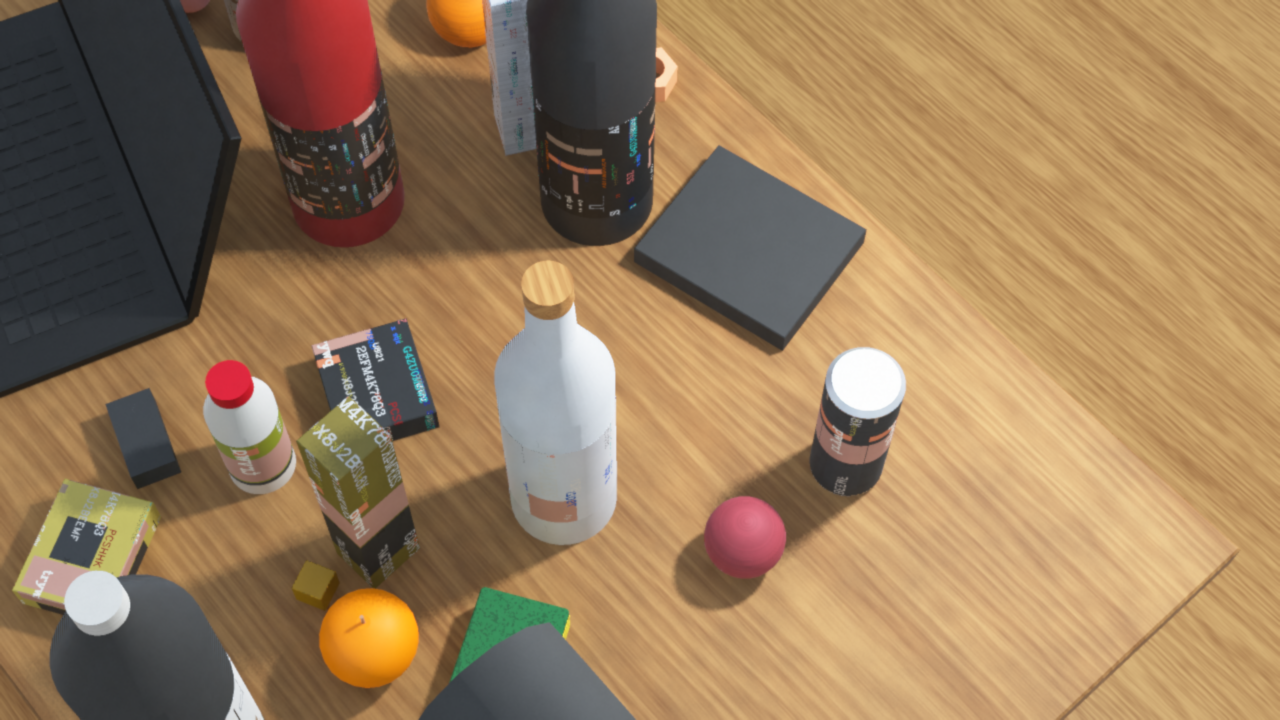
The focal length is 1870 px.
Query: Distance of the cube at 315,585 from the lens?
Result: About 1.28 meters.
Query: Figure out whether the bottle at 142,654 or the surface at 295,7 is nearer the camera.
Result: Should be the bottle at 142,654.
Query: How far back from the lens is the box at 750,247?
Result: About 1.42 meters.
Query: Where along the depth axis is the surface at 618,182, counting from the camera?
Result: 1.37 meters or so.
